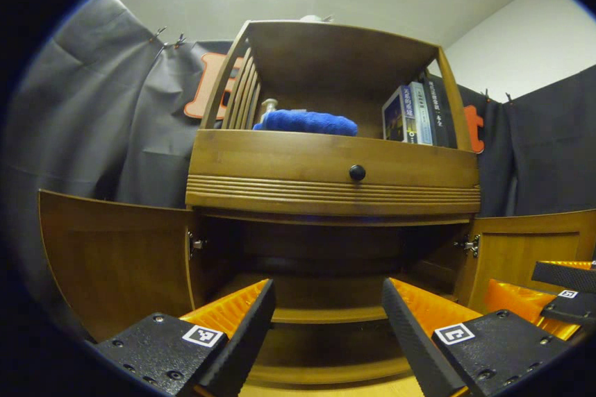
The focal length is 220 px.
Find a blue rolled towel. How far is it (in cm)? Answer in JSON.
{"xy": [309, 123], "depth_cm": 37.4}
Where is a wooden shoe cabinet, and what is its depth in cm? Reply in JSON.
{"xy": [336, 185], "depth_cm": 32.6}
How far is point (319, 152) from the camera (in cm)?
33.2
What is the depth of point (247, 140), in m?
0.321
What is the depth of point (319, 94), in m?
0.750
